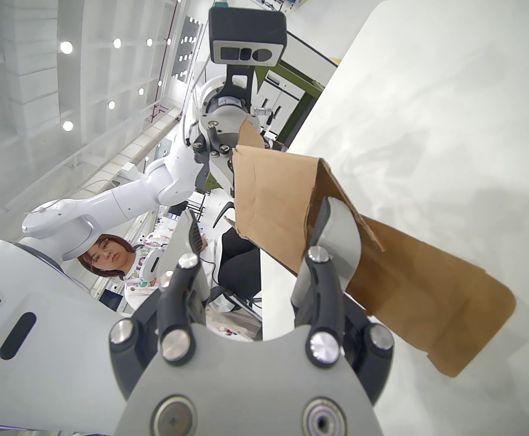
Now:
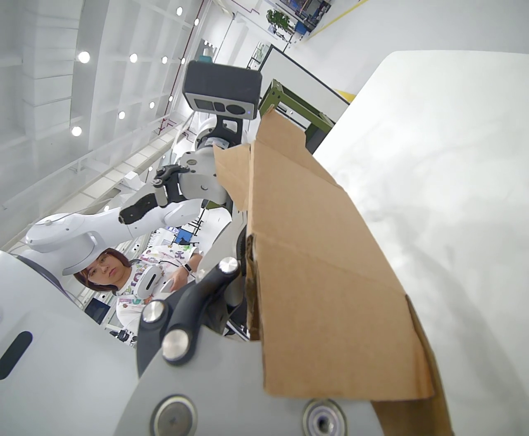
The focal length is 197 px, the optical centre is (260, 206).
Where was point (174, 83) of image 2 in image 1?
[161, 66]
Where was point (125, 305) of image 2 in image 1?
[132, 289]
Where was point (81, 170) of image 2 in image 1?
[78, 165]
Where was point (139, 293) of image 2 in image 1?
[144, 276]
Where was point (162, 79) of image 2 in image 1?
[148, 63]
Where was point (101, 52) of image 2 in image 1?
[83, 40]
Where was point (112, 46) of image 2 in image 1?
[93, 33]
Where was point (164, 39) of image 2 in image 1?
[146, 20]
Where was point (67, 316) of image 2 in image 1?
[68, 297]
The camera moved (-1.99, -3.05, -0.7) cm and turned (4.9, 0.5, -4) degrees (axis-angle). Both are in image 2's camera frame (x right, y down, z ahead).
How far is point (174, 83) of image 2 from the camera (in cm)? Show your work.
In image 1: (161, 66)
Lens distortion: small
With the camera's turn undone = (161, 66) rotated by (-4.9, -0.5, 4) degrees = (173, 83)
Disparity in x = 173 - 174 = -1 px, too small to triangulate
Estimated depth ≈ 581.7 cm
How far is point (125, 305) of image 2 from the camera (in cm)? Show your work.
In image 1: (132, 289)
Lens distortion: too large to triangulate
Estimated depth ≈ 81.5 cm
